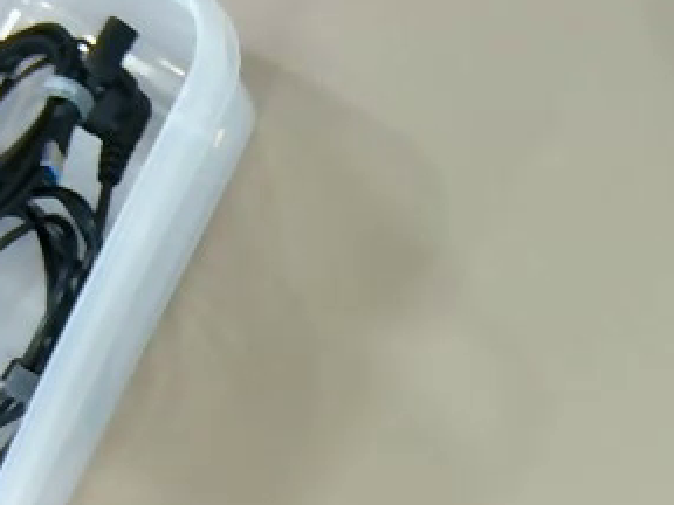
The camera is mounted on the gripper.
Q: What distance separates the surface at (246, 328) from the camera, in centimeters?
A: Approx. 43 cm.
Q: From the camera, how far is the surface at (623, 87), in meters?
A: Approx. 0.40 m.
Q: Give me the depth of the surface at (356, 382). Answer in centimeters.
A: Approx. 41 cm.
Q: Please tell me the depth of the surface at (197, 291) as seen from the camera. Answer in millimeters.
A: Approx. 434 mm.
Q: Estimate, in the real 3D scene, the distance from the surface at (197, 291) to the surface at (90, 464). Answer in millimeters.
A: Approx. 113 mm.
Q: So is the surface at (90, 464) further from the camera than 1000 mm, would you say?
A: No.
